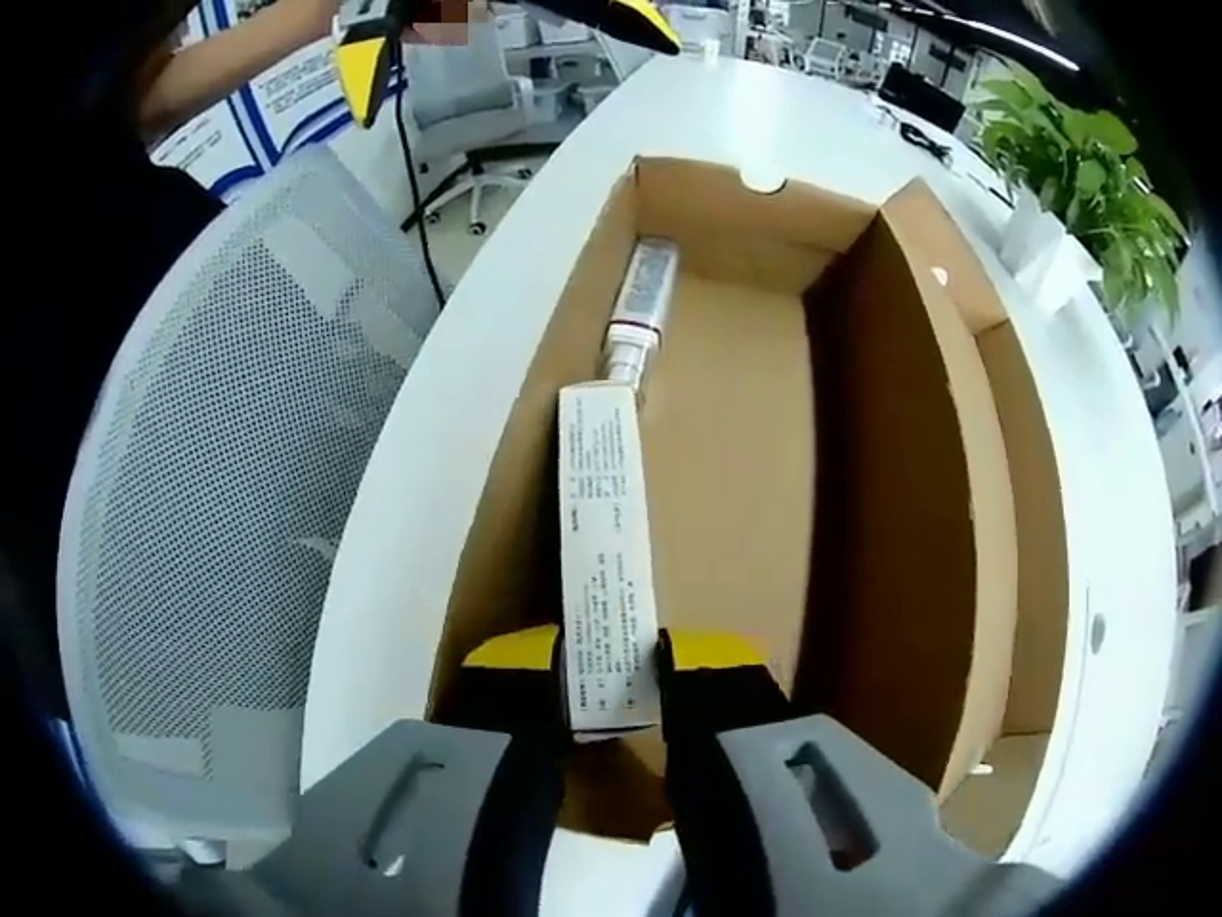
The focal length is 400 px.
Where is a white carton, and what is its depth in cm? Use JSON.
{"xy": [604, 514], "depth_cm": 13.0}
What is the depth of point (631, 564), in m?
0.12
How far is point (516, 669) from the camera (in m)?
0.08
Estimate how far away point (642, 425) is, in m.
0.21
